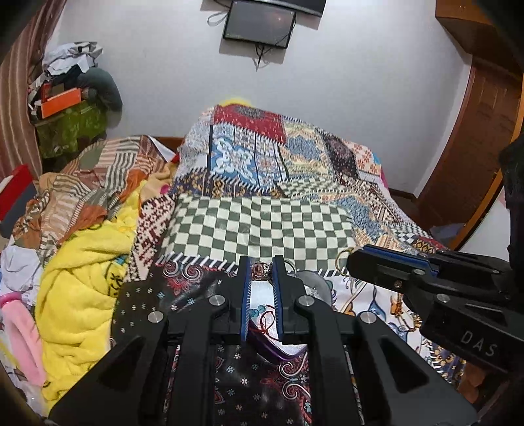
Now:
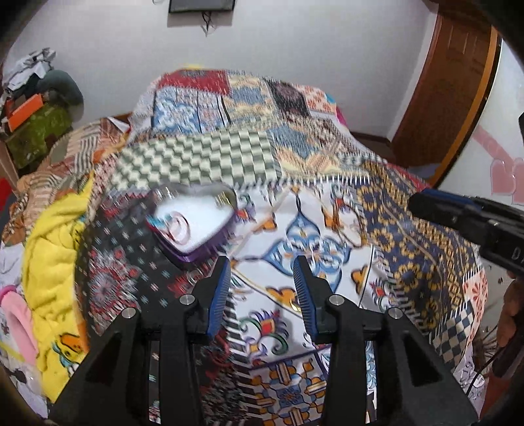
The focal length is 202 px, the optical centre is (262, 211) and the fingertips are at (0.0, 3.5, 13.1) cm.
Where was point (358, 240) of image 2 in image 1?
[412, 323]
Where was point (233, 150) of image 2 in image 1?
[316, 229]
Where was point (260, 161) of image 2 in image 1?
[344, 246]
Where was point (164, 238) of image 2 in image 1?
[261, 334]
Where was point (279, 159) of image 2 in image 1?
[358, 244]
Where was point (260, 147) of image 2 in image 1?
[342, 229]
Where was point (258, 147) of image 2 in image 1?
[341, 228]
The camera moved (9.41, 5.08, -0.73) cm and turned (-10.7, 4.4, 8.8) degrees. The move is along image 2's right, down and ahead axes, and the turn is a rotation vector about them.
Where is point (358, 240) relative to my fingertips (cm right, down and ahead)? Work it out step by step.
Same point in image 1: (412, 323)
Lens distortion: too large to triangulate
Depth by eye ≈ 25.0 cm
Right of the camera ≈ 12.9 cm
Down from the camera ≈ 3.9 cm
Offset = (right, down, depth) - fingertips = (12.9, 3.9, 25.0) - (0.0, 3.5, 13.1) = (12.9, 0.4, 11.9) cm
Between the fingers? no
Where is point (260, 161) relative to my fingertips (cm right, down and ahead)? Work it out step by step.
Same point in image 1: (344, 246)
Lens distortion: too large to triangulate
Depth by eye ≈ 26.9 cm
Right of the camera = (x - centre x) × depth / focal length = (260 - 262) × 26.9 / 202 = -0.3 cm
Down from the camera = (y - centre y) × depth / focal length = (161 - 211) × 26.9 / 202 = -6.7 cm
Offset = (right, down, depth) - fingertips = (-0.3, -6.7, 26.9) - (0.0, 3.5, 13.1) = (-0.3, -10.2, 13.8) cm
Between the fingers? no
